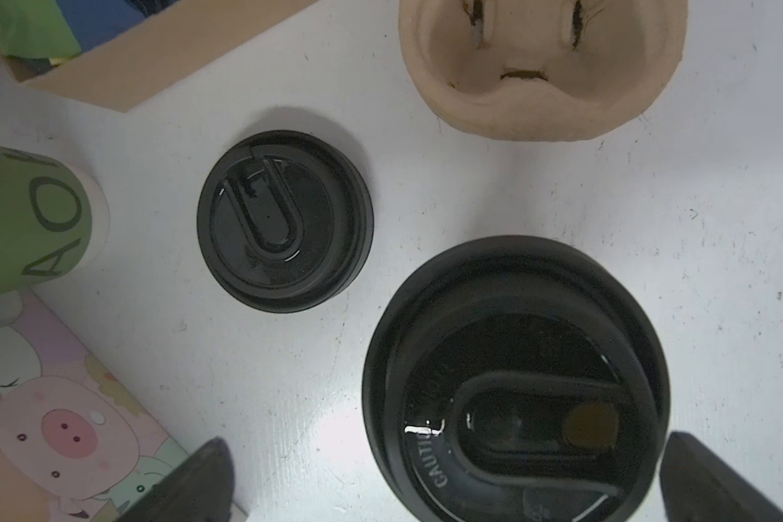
[request] Please work out how wide the black lid near <284, 203> is.
[reply] The black lid near <284, 203>: about 0.087 m.
[request] Distance of the black lid near <284, 203> from the lens?
[reply] I'd say 0.207 m.
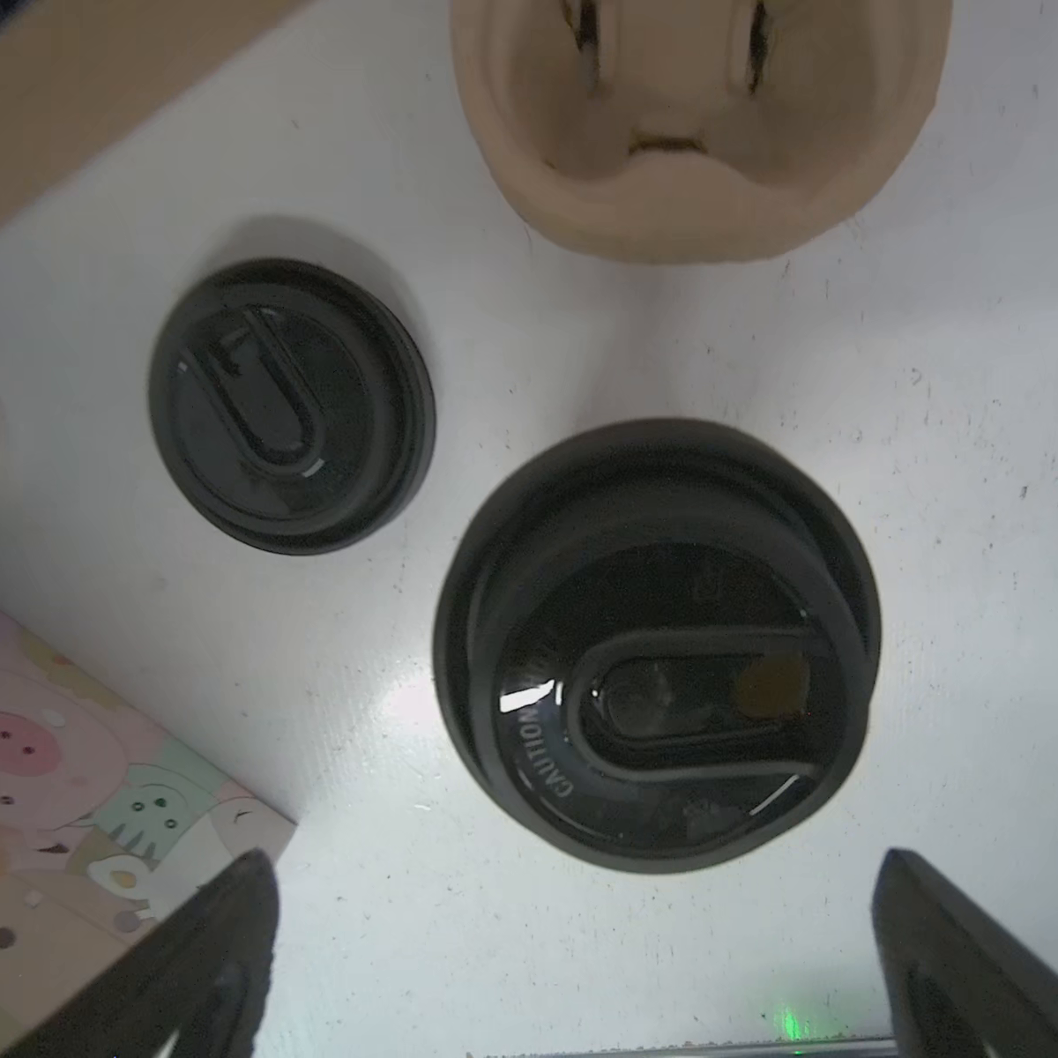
[request] Distance of the black lid near <287, 368> from the lens?
[reply] I'd say 0.180 m.
